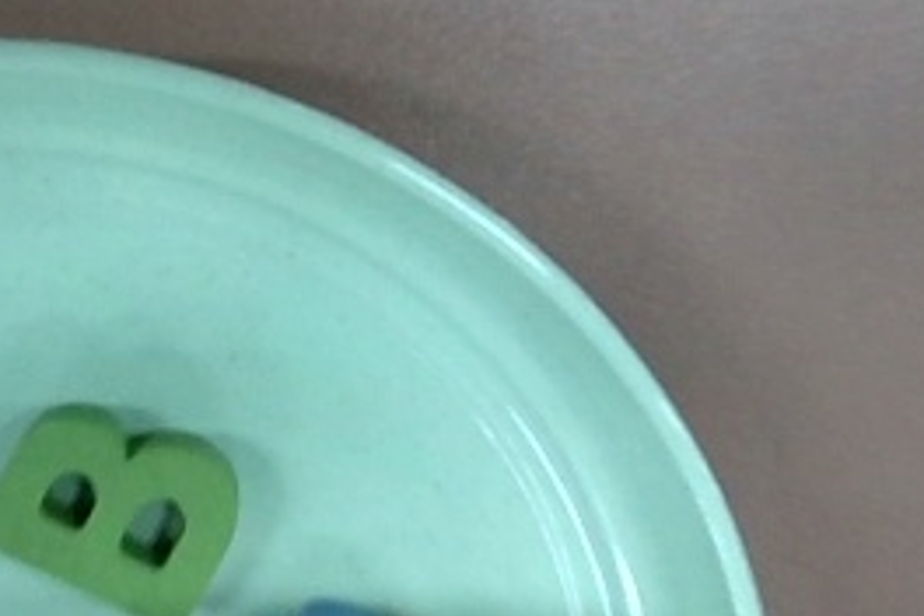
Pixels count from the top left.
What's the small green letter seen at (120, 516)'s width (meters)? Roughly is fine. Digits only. 0.03
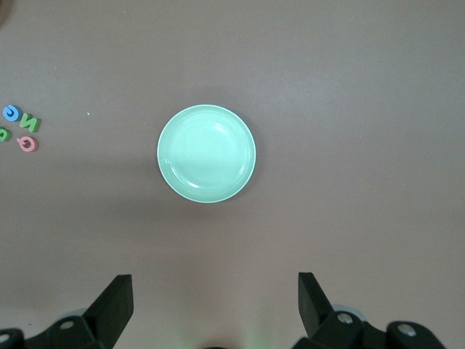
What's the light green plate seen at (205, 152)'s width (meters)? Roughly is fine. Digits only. 0.20
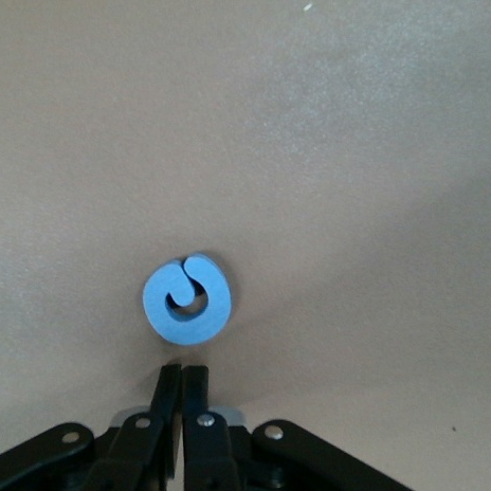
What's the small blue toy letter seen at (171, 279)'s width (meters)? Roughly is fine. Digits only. 0.03
